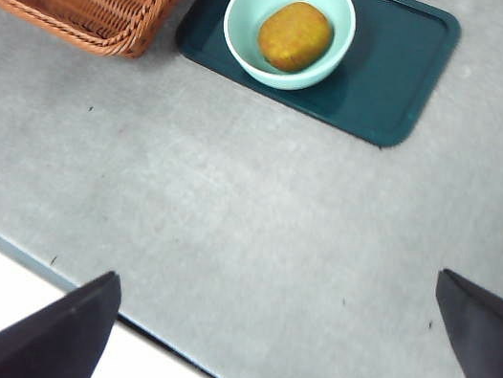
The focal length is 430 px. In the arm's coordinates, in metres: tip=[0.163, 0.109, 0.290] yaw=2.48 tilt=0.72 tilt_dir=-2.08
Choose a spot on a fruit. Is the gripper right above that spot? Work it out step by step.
Fruit: at (295, 35)
Spot straight below the gripper: (317, 319)
Gap right in the image: about -0.013 m
Gap up in the image: about 0.251 m
Image right, in the arm's axes = (cos(yaw), sin(yaw)) = (cos(2.48), sin(2.48)) = (-0.789, 0.614)
Image up, in the arm's axes = (-sin(yaw), cos(yaw)) = (-0.614, -0.789)
Move = gap right * image right + gap up * image up = -0.013 * (-0.789, 0.614) + 0.251 * (-0.614, -0.789) = (-0.144, -0.206) m
New position = tip + move = (0.163, 0.109) + (-0.144, -0.206) = (0.019, -0.097) m
Length of the move = sqrt((-0.144)^2 + (-0.206)^2) = 0.251 m
Lined up (within 0.02 m)? 0.251 >= 0.02, so no
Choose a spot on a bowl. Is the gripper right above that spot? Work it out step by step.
Bowl: at (245, 37)
Spot straight below the gripper: (317, 319)
Gap right in the image: about -0.063 m
Gap up in the image: about 0.260 m
Image right, in the arm's axes = (cos(yaw), sin(yaw)) = (cos(2.48), sin(2.48)) = (-0.789, 0.614)
Image up, in the arm's axes = (-sin(yaw), cos(yaw)) = (-0.614, -0.789)
Move = gap right * image right + gap up * image up = -0.063 * (-0.789, 0.614) + 0.260 * (-0.614, -0.789) = (-0.110, -0.244) m
New position = tip + move = (0.163, 0.109) + (-0.110, -0.244) = (0.053, -0.135) m
Length of the move = sqrt((-0.110)^2 + (-0.244)^2) = 0.268 m
Lined up (within 0.02 m)? 0.268 >= 0.02, so no
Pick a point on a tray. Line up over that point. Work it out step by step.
Tray: at (396, 77)
Spot straight below the gripper: (317, 319)
Gap right in the image: about 0.084 m
Gap up in the image: about 0.231 m
Image right, in the arm's axes = (cos(yaw), sin(yaw)) = (cos(2.48), sin(2.48)) = (-0.789, 0.614)
Image up, in the arm's axes = (-sin(yaw), cos(yaw)) = (-0.614, -0.789)
Move = gap right * image right + gap up * image up = 0.084 * (-0.789, 0.614) + 0.231 * (-0.614, -0.789) = (-0.208, -0.131) m
New position = tip + move = (0.163, 0.109) + (-0.208, -0.131) = (-0.045, -0.022) m
Length of the move = sqrt((-0.208)^2 + (-0.131)^2) = 0.246 m
Lined up before the move (within 0.02 m)? 0.246 >= 0.02, so no
